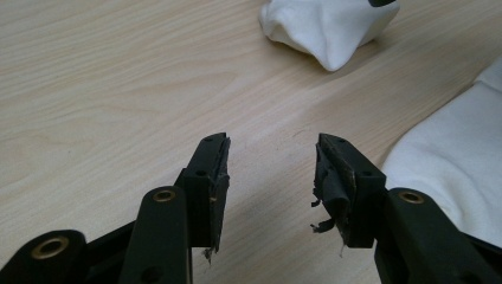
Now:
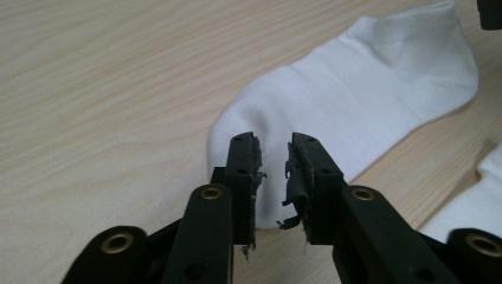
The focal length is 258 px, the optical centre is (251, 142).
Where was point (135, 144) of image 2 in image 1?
[196, 62]
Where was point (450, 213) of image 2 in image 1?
[449, 111]
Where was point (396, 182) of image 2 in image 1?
[405, 92]
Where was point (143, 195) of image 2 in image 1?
[206, 94]
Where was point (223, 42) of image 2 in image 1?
out of view
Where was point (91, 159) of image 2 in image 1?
[164, 70]
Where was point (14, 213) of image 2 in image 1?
[113, 102]
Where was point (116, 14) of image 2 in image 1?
out of view
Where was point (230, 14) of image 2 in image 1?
out of view
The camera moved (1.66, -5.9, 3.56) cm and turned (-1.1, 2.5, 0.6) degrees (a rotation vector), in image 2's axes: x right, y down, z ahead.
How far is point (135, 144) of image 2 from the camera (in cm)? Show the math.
In image 1: (196, 62)
Lens distortion: small
Corrected for the turn = (196, 62) rotated by (1.1, -2.5, -0.6) degrees = (183, 56)
Shift in y = 56 − 144 = -88 px
Pixels from centre = 56 − 142 = -86 px
Depth = (focal length × move down − pixels from centre × move ahead) ÷ shift = (258 × (-5.9) − (-86) × 3.56) ÷ (-88) = (-1522.2 − (-306.16)) ÷ (-88) = -1216.04 ÷ (-88) = 13.8 cm
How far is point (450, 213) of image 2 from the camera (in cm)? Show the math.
In image 1: (449, 111)
Lens distortion: small
Corrected for the turn = (449, 111) rotated by (1.1, -2.5, -0.6) degrees = (432, 105)
Shift in y = 105 − 213 = -108 px
Pixels from centre = 105 − 142 = -37 px
Depth = (focal length × move down − pixels from centre × move ahead) ÷ shift = (258 × (-5.9) − (-37) × 3.56) ÷ (-108) = (-1522.2 − (-131.72)) ÷ (-108) = -1390.48 ÷ (-108) = 12.9 cm
